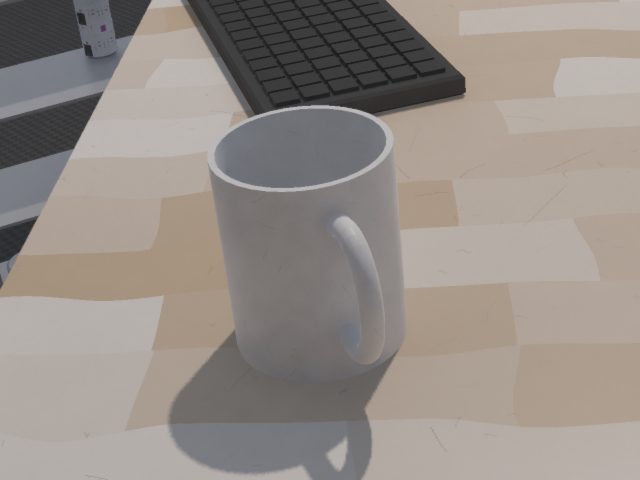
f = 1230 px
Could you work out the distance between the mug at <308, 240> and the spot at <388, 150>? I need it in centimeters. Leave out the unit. 5.1
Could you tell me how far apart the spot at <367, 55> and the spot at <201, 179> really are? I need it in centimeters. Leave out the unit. 16.4
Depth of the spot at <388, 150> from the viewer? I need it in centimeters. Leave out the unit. 51.2
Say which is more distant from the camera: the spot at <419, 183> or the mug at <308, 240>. spot at <419, 183>
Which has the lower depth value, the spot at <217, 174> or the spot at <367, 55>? spot at <217, 174>
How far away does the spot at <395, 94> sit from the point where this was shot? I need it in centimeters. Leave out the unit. 76.2
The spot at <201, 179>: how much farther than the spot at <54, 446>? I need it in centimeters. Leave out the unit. 19.4
